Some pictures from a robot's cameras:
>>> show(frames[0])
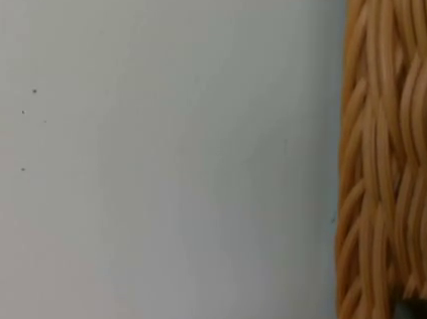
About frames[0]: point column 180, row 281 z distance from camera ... 21.0cm
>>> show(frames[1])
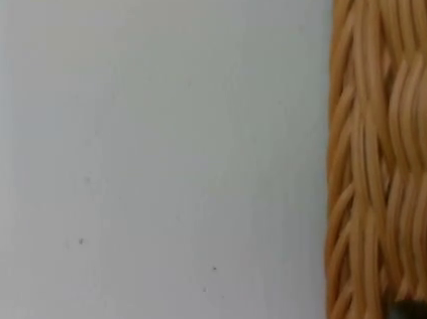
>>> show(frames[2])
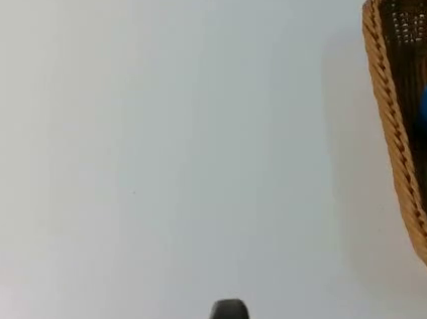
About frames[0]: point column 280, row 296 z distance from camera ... 23.5cm
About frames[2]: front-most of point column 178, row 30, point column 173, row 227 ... Point column 173, row 227
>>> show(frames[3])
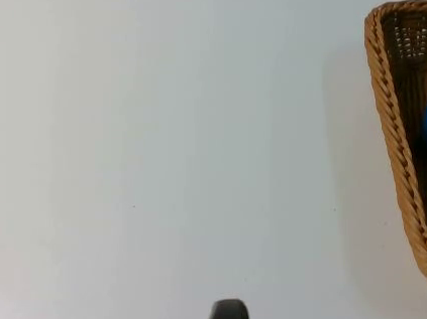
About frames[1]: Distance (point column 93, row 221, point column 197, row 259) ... 3.2cm
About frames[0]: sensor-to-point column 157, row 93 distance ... 20.1cm
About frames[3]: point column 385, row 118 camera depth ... 47.8cm
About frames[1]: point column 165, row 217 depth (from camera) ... 17.0cm
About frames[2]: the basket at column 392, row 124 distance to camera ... 46.2cm
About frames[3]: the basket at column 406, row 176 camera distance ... 43.1cm
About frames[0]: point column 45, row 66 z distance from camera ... 17.9cm
